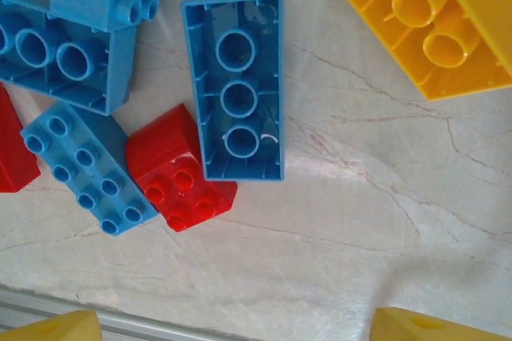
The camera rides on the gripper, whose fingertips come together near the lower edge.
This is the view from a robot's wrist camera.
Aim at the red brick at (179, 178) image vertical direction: up
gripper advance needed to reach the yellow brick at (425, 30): 0.052 meters
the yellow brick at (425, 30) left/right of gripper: right
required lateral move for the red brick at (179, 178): left
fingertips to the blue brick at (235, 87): 0.081 meters
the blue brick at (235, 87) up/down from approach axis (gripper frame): up by 0.053 meters
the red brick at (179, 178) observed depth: 0.142 meters
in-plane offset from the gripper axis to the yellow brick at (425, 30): right by 0.060 meters; up by 0.072 meters
